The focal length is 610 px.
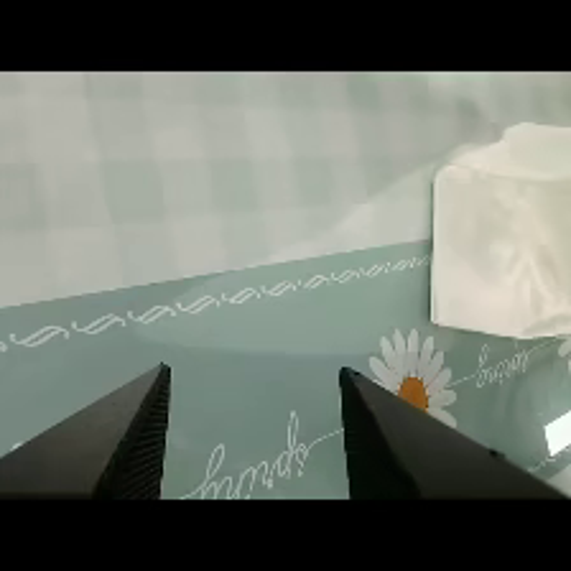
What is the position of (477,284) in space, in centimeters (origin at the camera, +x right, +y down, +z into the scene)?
(19.8, -1.0, 57.1)

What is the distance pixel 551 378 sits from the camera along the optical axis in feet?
2.12

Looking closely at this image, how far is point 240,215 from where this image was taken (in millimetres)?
425

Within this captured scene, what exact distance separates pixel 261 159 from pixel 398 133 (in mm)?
163

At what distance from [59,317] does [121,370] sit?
0.154ft

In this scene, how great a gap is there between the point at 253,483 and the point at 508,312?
1.064ft

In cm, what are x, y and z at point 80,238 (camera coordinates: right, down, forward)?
(-10.7, -3.3, 35.2)

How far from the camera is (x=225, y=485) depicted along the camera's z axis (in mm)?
388

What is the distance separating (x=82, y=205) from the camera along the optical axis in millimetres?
356

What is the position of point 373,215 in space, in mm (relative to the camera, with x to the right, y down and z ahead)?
(89, -66, 509)

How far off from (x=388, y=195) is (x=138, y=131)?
9.14 inches

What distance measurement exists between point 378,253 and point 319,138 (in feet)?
0.34

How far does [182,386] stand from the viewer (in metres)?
0.38

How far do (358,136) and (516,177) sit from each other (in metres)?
0.24

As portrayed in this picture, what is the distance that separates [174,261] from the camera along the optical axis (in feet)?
1.27

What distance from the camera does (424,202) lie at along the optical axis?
1.812 feet

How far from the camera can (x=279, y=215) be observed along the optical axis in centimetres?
44.7

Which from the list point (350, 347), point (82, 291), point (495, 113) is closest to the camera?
point (82, 291)

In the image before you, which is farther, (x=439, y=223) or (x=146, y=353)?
(x=439, y=223)

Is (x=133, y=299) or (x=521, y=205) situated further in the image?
(x=521, y=205)

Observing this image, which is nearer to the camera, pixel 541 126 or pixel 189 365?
pixel 189 365

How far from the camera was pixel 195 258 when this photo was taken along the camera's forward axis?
398 mm

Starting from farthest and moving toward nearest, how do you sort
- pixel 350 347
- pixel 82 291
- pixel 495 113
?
pixel 495 113 > pixel 350 347 > pixel 82 291
